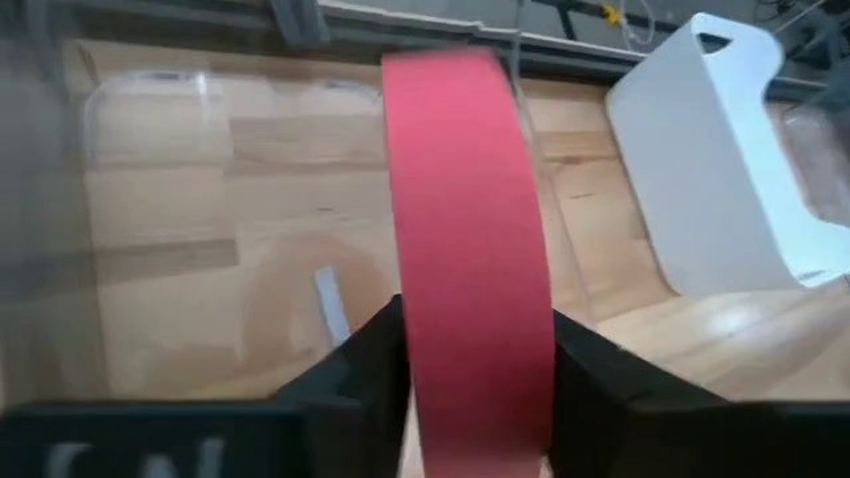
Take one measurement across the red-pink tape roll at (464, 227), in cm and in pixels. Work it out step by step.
Real span ≈ 2.4 cm
Opposite edges: (402, 272), (546, 257)
Apparent span = sqrt((546 - 402)^2 + (272 - 257)^2) = 145 px
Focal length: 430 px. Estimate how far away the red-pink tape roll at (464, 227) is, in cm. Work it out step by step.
Distance = focal length * real span / apparent span = 430 * 2.4 / 145 = 7.1 cm
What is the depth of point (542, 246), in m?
0.073
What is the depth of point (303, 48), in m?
0.216
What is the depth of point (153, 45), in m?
0.193
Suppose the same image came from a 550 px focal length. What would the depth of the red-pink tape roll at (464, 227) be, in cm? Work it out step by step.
Distance = focal length * real span / apparent span = 550 * 2.4 / 145 = 9.1 cm
